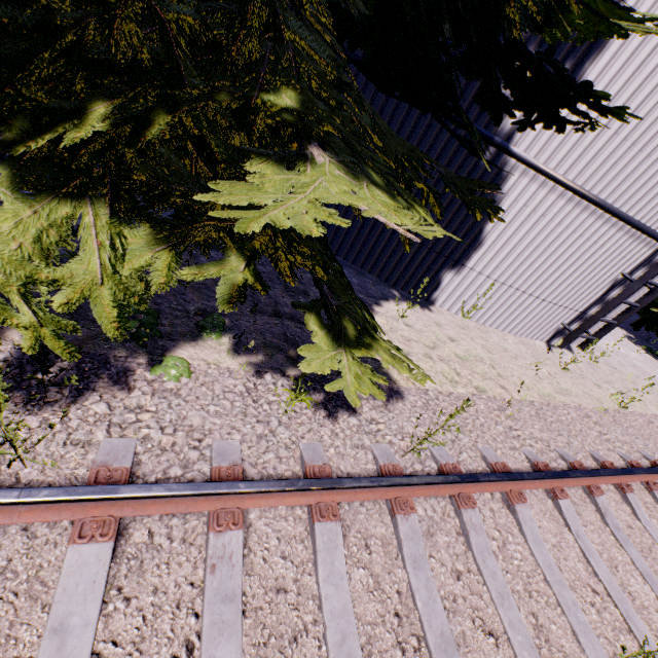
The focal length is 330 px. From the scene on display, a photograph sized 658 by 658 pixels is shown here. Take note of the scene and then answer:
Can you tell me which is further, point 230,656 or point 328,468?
point 328,468

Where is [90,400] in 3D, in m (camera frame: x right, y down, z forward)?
(-1.87, 0.56, 2.58)

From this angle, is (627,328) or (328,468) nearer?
(328,468)

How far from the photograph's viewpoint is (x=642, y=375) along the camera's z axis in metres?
8.98

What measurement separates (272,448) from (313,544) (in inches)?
31.2

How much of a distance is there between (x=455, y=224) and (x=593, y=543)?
468cm

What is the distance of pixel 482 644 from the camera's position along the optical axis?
249 centimetres

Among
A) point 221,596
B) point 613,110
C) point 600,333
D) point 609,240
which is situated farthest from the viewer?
point 600,333

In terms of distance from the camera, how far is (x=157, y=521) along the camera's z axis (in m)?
2.19

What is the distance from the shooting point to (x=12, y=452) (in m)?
2.12

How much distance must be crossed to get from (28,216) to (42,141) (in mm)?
475

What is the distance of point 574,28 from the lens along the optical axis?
3457 millimetres

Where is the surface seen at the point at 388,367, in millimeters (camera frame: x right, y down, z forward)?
(577, 376, 3209)

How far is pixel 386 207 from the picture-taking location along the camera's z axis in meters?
1.88

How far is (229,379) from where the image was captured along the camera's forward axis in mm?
3316

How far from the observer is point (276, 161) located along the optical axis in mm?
1968

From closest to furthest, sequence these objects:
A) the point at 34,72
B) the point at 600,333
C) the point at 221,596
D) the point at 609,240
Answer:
the point at 221,596 < the point at 34,72 < the point at 609,240 < the point at 600,333

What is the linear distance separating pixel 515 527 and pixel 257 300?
3923 millimetres

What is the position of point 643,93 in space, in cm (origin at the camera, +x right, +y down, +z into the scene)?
(415, -312, 435)

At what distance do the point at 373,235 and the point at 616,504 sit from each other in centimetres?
527

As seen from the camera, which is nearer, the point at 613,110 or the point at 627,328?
the point at 613,110

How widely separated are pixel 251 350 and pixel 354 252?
3.32 meters

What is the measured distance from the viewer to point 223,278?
267cm
